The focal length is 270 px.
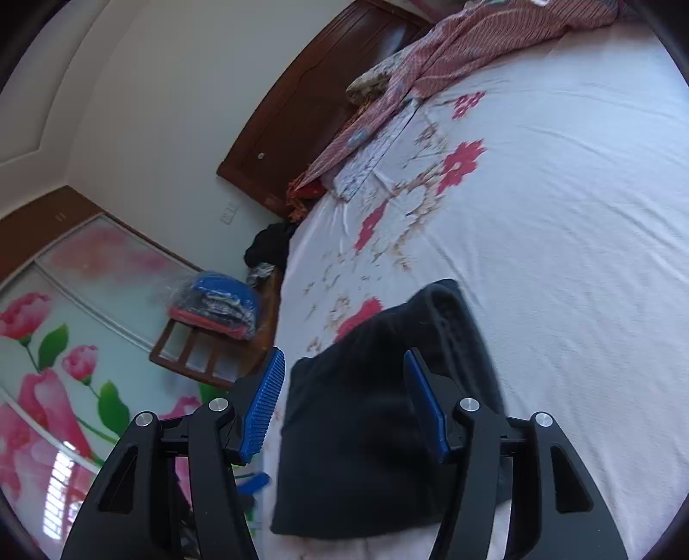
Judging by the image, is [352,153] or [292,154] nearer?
[352,153]

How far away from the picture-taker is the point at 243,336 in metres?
1.23

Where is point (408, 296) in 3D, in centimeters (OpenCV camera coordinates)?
(7.8, 0.8, 31.4)

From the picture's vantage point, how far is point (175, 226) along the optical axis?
5.514 ft

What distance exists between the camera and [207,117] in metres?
1.35

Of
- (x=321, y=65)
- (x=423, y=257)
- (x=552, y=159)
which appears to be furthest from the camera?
(x=321, y=65)

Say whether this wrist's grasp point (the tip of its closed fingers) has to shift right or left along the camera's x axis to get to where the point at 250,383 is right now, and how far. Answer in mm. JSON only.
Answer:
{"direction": "left", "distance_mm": 34}

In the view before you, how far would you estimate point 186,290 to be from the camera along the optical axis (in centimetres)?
111.0

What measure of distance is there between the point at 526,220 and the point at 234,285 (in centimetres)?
128.8

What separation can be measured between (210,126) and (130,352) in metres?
1.50

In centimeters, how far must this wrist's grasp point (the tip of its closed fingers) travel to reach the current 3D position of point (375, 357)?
9.6

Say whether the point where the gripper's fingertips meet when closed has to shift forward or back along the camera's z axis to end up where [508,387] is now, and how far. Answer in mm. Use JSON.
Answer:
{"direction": "forward", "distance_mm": 27}

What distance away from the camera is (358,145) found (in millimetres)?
947

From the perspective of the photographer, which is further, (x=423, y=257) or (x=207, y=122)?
(x=207, y=122)

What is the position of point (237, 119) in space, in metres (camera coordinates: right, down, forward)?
(-0.702, -1.128, 1.401)

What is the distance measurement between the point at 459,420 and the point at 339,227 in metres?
0.69

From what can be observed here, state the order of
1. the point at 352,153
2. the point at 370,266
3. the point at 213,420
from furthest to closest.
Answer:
the point at 352,153, the point at 370,266, the point at 213,420

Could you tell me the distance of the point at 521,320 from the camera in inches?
6.78

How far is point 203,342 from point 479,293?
1.33 m

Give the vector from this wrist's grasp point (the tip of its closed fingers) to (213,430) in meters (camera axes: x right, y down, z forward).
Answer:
(-0.037, 0.003, -0.069)

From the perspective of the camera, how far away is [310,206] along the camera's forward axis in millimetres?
1268

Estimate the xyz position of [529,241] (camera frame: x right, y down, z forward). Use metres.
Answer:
(0.166, -0.043, 0.194)

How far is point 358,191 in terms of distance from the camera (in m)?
0.74

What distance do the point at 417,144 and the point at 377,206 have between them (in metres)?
0.19

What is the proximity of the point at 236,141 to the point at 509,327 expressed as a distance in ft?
6.08

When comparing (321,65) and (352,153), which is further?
(321,65)

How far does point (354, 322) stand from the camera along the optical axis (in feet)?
1.28
